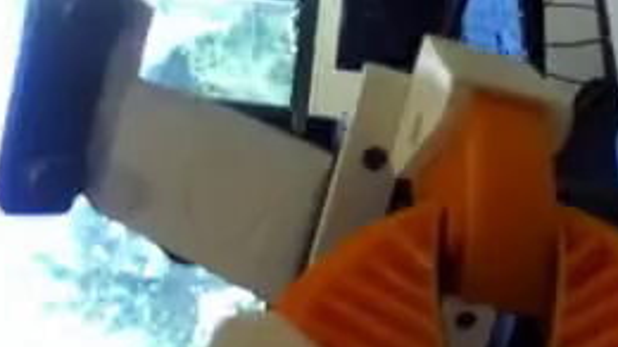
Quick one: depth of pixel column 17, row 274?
~266 centimeters

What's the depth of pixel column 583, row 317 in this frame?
~13 centimeters

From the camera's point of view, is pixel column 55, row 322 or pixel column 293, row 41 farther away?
pixel column 293, row 41

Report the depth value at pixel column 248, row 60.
~327 centimeters

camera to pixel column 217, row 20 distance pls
~332 centimeters

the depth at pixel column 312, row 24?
~316 centimeters

